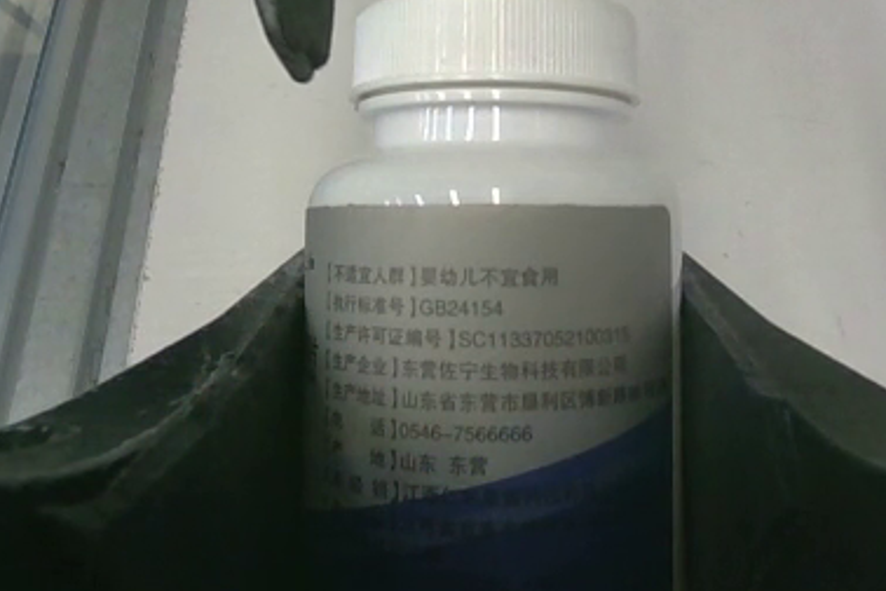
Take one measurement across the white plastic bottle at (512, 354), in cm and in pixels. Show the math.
Physical span ~ 4.4 cm
Endpoints: (310, 354), (673, 354)
Span in the image = 673 - 310 = 363 px
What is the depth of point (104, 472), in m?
0.06
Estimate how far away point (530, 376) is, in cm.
9.9
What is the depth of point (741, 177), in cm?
38.2
